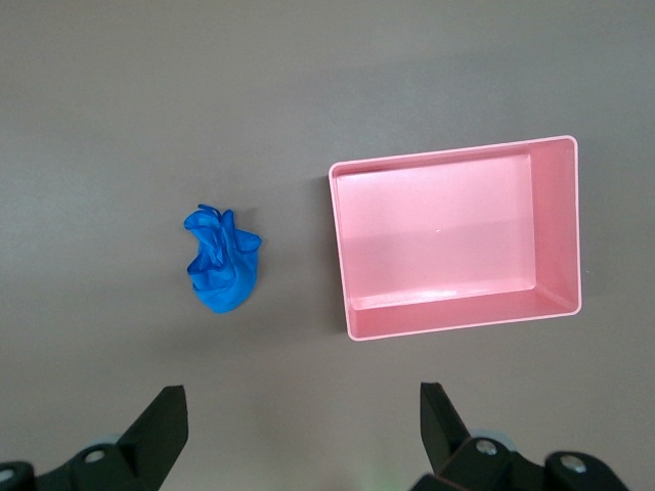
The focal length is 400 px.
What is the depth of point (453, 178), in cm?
60.4
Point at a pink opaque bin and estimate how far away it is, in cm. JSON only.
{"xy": [455, 237], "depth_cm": 61.7}
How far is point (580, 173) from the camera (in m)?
0.605
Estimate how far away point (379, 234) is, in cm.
61.7
